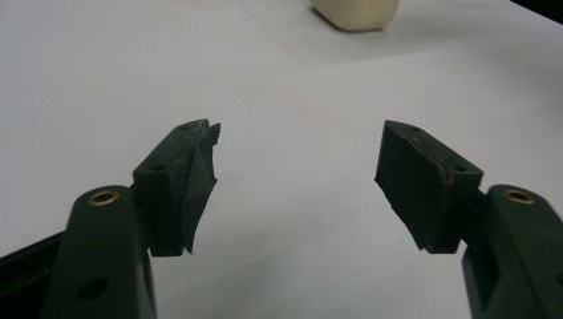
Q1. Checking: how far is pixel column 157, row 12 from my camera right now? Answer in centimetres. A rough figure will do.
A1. 27 cm

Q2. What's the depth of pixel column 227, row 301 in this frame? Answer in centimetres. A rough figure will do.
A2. 12 cm

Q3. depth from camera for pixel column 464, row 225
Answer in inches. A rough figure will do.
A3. 3 in

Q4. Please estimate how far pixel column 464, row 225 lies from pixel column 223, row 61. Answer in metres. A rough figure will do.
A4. 0.21 m

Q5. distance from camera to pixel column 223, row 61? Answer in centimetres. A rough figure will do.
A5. 24 cm

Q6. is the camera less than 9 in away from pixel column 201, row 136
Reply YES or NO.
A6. YES

